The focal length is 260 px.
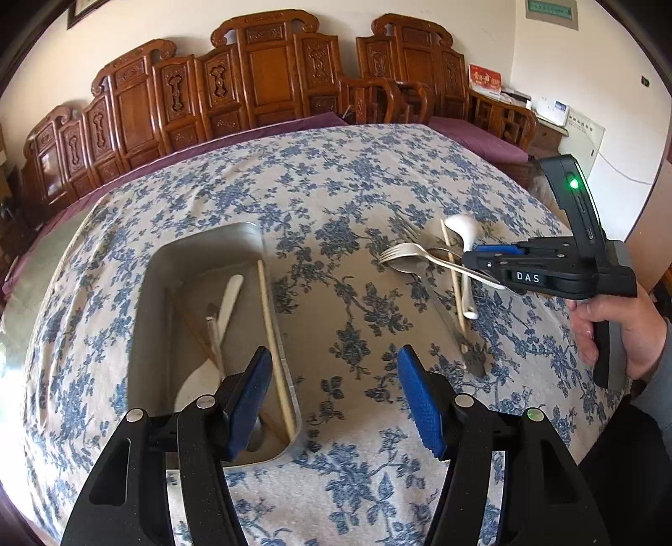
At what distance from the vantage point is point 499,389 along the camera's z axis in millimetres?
175

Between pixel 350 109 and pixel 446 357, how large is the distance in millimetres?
1158

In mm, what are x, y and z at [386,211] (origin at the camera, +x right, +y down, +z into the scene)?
(68, -99, 331)

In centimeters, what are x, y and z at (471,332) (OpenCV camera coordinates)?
(12.5, 4.3, 21.3)

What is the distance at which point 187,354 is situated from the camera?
202mm

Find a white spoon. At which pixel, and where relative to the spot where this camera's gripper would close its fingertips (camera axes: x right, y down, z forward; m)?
(228, 294), offset (-0.103, -0.026, 0.104)

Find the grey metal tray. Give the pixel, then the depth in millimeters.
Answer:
[200, 240], 233 millimeters

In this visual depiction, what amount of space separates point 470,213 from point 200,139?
1224mm

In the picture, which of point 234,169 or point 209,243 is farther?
point 234,169

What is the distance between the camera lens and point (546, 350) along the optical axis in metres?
0.19

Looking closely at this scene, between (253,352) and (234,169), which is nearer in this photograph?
(253,352)

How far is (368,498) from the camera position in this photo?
0.431ft

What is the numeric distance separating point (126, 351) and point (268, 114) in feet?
3.95

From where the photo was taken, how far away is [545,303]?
0.23m

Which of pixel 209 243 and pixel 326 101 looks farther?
pixel 326 101

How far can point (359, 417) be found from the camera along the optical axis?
0.17 m

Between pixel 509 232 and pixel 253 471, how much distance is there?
1.343ft

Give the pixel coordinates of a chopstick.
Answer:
(270, 326)

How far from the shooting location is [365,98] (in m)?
0.80

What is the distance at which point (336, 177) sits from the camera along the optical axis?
0.40m
